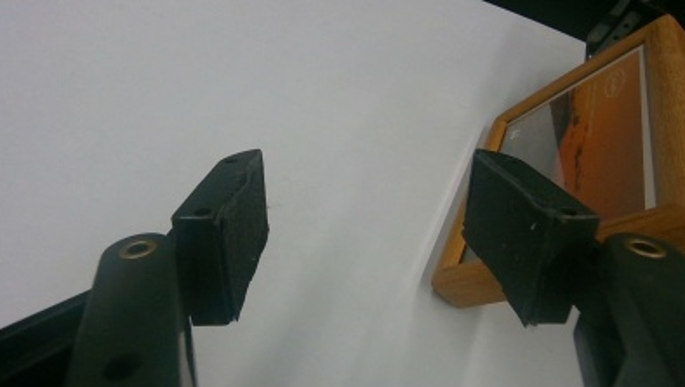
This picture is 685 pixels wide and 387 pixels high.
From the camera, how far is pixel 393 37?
0.383 meters

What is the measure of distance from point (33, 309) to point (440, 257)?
20.1 centimetres

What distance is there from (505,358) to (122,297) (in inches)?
7.62

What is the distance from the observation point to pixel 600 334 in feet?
0.215

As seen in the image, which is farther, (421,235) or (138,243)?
(421,235)

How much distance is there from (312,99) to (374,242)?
133 mm

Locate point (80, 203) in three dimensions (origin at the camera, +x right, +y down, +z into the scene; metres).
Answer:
(-0.144, 0.006, 0.207)

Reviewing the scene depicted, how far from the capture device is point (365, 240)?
226 mm

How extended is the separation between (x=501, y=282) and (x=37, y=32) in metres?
0.371

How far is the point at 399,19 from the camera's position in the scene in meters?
0.408

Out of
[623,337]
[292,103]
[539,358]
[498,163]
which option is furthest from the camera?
[292,103]

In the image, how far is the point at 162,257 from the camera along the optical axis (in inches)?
2.78

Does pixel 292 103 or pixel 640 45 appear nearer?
pixel 640 45

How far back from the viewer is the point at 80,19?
12.23 inches

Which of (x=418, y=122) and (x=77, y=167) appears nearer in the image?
(x=77, y=167)

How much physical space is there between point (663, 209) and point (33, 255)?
0.883 feet

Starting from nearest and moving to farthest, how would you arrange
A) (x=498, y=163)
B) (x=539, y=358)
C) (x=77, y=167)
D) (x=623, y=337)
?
(x=623, y=337) → (x=498, y=163) → (x=539, y=358) → (x=77, y=167)

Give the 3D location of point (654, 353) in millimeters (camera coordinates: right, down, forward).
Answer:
(42, 22, 50)

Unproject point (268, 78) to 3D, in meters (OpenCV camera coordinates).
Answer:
(-0.060, -0.092, 0.304)

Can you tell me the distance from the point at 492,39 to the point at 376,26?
0.444ft

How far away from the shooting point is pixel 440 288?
201 mm

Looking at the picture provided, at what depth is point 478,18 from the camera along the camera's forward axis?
44.6 centimetres

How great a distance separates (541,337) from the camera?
20.7 centimetres
